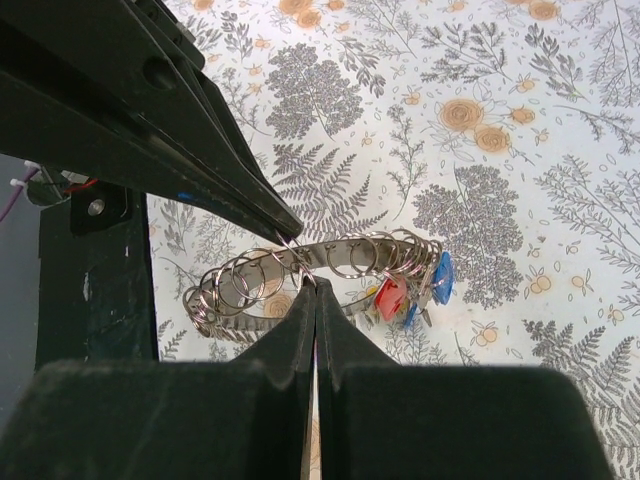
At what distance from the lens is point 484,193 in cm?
34.3

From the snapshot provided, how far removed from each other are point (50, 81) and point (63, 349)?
0.352 meters

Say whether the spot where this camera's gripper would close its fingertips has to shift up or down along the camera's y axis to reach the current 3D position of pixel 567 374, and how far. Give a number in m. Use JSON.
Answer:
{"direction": "down", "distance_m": 0.073}

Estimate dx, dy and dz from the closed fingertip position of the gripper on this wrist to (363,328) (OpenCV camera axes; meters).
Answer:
(0.036, 0.049, 0.169)

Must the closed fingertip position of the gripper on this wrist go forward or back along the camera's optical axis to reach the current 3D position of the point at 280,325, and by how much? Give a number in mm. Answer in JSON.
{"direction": "back", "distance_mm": 48}

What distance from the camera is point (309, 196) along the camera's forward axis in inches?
14.95

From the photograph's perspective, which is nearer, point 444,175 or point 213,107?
point 213,107

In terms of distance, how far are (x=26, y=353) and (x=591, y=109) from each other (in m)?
0.579

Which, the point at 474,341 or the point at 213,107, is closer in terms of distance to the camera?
the point at 213,107

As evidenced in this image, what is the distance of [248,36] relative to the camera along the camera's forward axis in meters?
0.497

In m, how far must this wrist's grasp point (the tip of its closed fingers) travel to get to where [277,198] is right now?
0.040

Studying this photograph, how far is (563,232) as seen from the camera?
0.315m

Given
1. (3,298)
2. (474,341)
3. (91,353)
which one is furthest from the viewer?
(3,298)

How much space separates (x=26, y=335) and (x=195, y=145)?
38.1 centimetres

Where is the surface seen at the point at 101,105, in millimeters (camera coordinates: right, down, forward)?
(-61, -39, 109)

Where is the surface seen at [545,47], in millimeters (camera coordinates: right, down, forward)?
(228, -199, 393)

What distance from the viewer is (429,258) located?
0.195 meters

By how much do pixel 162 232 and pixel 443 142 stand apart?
0.292m

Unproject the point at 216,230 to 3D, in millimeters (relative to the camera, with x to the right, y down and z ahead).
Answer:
(-102, -14, 387)

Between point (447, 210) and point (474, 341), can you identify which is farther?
point (447, 210)

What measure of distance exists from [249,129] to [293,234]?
30.5 centimetres

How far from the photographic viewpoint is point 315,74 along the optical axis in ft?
1.459

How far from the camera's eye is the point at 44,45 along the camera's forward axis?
0.297ft

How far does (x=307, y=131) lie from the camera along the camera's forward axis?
1.355 feet

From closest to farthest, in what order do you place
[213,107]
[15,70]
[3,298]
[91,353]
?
[15,70], [213,107], [91,353], [3,298]

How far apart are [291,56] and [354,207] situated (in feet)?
0.737

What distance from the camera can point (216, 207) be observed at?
13.9 centimetres
